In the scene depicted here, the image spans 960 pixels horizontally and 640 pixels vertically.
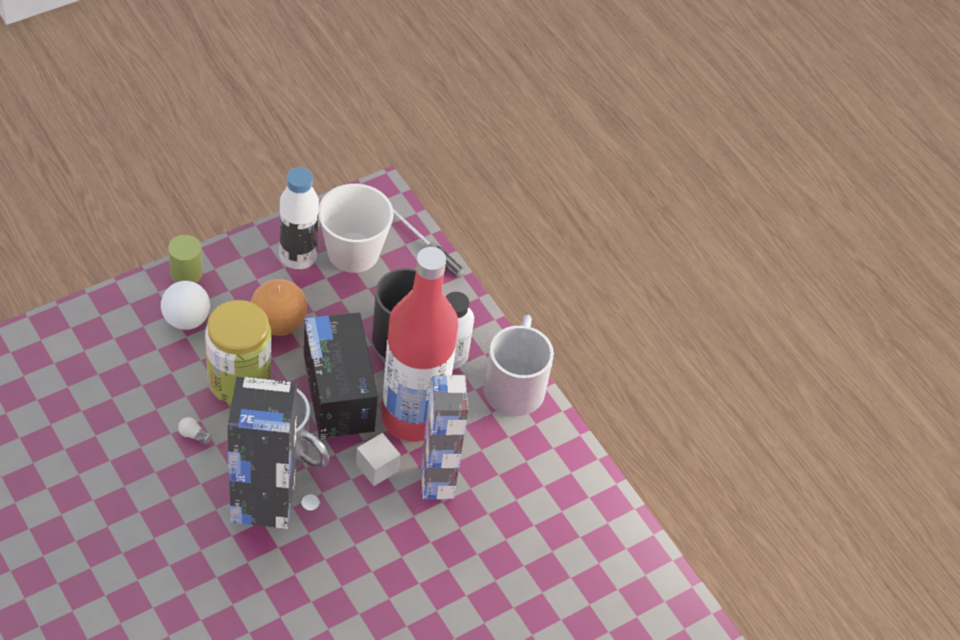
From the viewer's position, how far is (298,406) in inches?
80.81

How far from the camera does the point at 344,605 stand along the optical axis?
197.0 cm

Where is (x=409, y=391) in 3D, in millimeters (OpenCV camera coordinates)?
(-79, 80, 2019)

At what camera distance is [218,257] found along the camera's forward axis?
7.331 feet

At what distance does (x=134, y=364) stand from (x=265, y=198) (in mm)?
982

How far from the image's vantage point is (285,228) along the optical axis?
2179mm

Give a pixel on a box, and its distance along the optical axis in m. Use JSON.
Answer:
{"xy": [340, 375], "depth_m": 2.055}

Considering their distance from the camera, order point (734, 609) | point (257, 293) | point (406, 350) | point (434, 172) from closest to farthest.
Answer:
point (406, 350)
point (257, 293)
point (734, 609)
point (434, 172)

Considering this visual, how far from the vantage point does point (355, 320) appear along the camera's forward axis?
2103mm

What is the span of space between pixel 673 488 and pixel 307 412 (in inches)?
37.37

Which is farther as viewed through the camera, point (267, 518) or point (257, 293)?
point (257, 293)

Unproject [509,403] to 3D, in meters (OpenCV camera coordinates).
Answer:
(0.035, 0.098, 2.117)

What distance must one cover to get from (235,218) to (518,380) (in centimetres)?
109.8

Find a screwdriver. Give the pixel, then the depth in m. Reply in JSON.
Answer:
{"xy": [450, 263], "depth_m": 2.245}

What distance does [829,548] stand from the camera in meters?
2.77

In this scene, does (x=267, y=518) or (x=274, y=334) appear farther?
(x=274, y=334)

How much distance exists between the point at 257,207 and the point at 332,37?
429 mm

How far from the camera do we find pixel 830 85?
3363mm

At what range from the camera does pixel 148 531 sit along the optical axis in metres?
2.00
